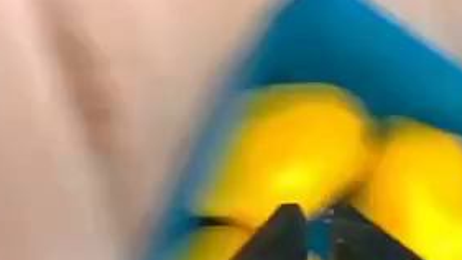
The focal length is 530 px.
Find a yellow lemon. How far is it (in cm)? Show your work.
Pixel: (295, 153)
Edges: (232, 133), (349, 187)
Size in the image = sqrt((349 - 232)^2 + (187 - 133)^2) = 129 px
Real size: about 4.4 cm
Distance from the camera = focal length * real size / size in the image = 530 * 4.4 / 129 = 18.1 cm
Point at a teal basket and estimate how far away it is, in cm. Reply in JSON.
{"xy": [331, 41], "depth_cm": 19.8}
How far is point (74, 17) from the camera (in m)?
0.193
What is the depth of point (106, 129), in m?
0.196
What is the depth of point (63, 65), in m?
0.191
